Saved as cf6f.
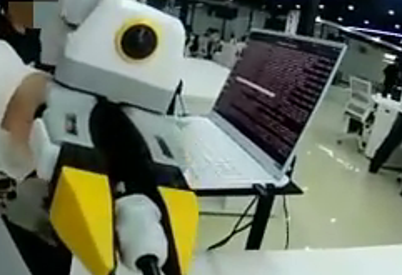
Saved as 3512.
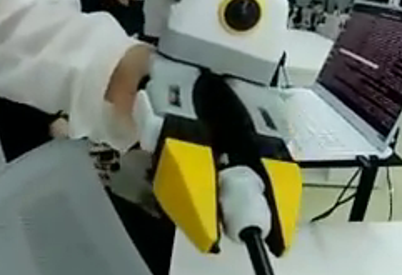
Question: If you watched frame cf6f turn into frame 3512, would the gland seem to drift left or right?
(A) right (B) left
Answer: (A) right

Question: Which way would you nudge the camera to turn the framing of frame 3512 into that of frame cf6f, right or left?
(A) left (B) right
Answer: (B) right

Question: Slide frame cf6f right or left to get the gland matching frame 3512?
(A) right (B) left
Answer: (A) right

